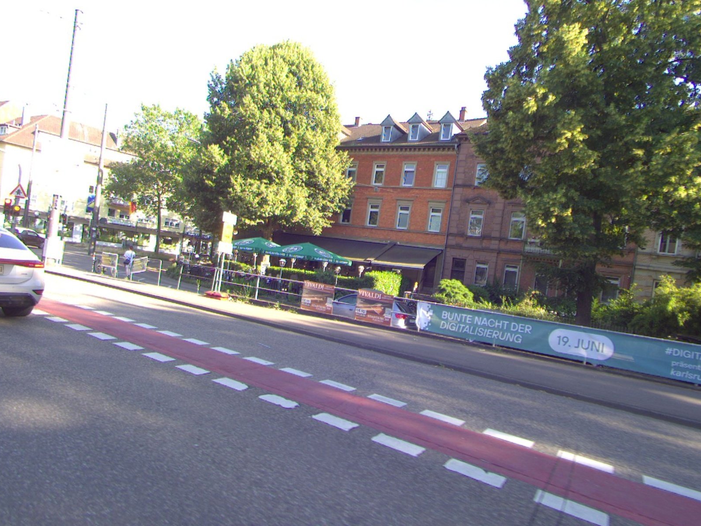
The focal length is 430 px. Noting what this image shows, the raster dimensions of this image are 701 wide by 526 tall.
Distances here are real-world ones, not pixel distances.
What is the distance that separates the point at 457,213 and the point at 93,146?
55.8 meters

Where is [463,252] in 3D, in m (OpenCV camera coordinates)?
(8.58, -0.79, 32.67)

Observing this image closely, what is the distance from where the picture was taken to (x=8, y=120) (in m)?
68.2

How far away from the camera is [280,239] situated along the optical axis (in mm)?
40411

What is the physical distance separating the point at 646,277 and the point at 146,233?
65963 mm

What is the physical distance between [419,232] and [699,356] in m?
26.7

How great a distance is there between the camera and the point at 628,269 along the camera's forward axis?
2713cm

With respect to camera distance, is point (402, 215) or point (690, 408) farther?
point (402, 215)

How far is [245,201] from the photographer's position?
30.1 m

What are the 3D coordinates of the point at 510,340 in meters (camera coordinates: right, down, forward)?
(3.84, 1.78, 10.22)

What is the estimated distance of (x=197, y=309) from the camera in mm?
12323

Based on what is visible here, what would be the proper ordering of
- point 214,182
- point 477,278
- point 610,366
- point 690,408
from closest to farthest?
1. point 690,408
2. point 610,366
3. point 214,182
4. point 477,278

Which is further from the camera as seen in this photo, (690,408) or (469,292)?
(469,292)

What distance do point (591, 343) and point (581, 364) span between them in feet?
1.67

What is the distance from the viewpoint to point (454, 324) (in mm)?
10996

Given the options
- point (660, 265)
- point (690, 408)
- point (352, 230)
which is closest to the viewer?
point (690, 408)

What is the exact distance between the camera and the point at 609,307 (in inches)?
1076

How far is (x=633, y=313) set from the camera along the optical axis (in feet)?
73.0

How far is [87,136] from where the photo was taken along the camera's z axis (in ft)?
215

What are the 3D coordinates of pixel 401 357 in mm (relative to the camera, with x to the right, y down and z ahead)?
(1049, 1849, 8770)

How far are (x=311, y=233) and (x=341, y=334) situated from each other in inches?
1015

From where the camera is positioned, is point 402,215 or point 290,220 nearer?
point 290,220

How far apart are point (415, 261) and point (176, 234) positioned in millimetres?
50957
